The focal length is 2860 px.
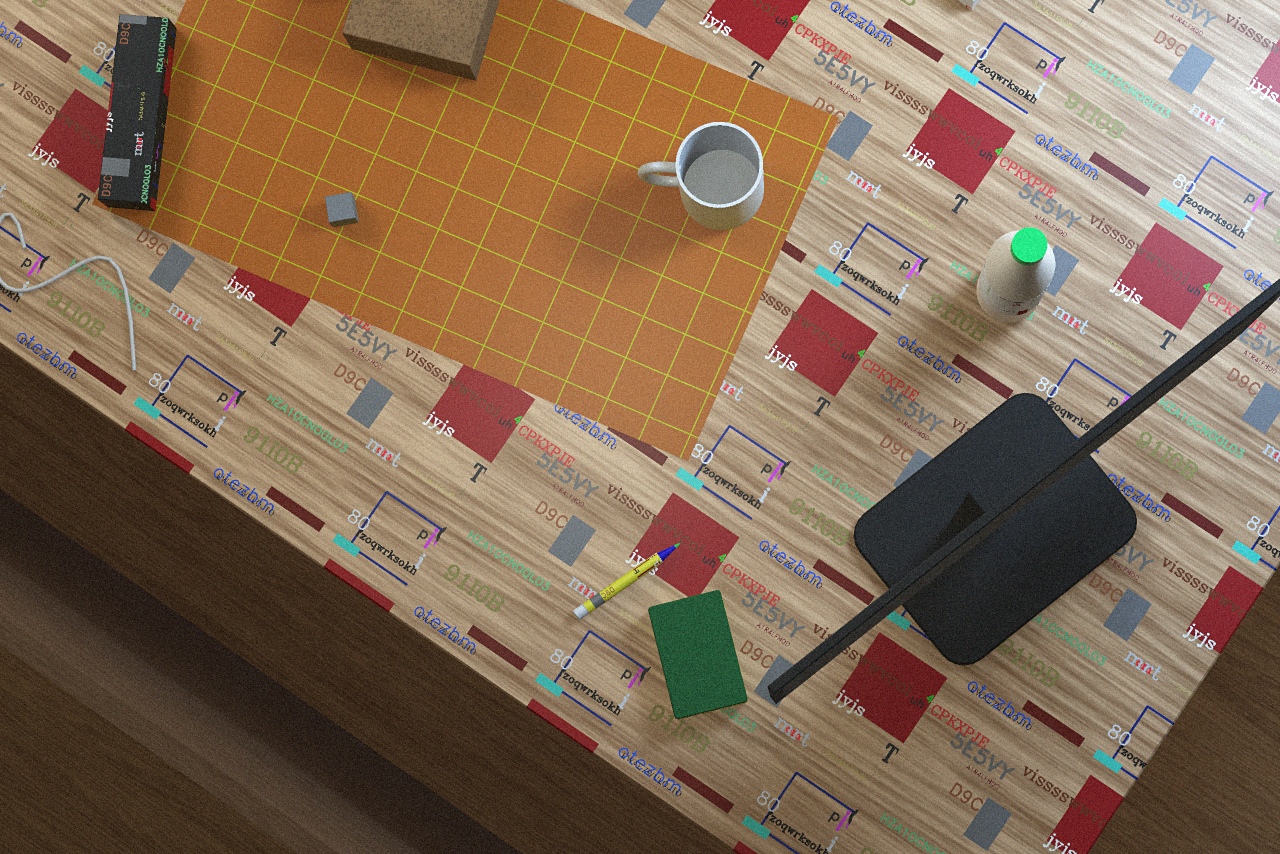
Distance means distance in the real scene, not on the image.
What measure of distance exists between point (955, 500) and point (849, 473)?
0.10 m

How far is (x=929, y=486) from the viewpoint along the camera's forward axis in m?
2.61

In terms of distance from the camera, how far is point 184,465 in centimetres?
266.2

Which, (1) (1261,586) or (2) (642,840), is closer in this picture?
(1) (1261,586)

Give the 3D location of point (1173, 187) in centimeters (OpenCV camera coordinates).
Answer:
(49.3, -22.1, 264.5)

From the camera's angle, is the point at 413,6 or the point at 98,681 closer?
the point at 98,681

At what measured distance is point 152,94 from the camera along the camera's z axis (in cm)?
266.6

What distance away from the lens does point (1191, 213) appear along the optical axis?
264.1 centimetres

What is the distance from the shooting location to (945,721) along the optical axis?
2598 millimetres

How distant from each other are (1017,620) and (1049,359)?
24.3cm

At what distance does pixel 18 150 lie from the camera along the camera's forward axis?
106.56 inches

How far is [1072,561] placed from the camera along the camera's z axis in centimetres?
259.9

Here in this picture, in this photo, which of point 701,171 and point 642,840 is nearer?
point 701,171

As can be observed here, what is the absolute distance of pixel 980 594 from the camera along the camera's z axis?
260.0cm

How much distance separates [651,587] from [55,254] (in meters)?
0.64

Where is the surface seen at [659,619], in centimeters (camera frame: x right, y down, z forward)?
(1.8, 17.5, 259.4)

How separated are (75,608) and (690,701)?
0.65m
